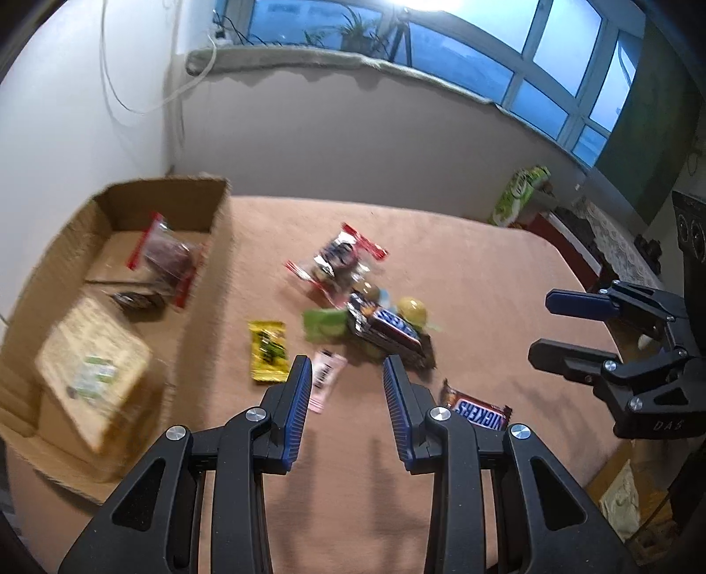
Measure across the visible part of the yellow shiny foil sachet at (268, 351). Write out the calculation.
Physical size ≈ 2.7 cm
Opposite edges: (250, 352), (287, 351)
Apparent size = √((287 - 250)² + (352 - 351)²) = 37 px
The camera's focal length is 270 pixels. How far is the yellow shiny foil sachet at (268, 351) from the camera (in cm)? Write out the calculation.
Distance = focal length × physical size / apparent size = 270 × 2.7 / 37 = 19.7 cm
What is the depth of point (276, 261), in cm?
25.1
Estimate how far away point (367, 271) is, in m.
0.271
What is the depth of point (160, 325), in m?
0.177
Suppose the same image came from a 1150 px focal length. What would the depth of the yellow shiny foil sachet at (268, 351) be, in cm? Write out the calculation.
Distance = focal length × physical size / apparent size = 1150 × 2.7 / 37 = 83.9 cm
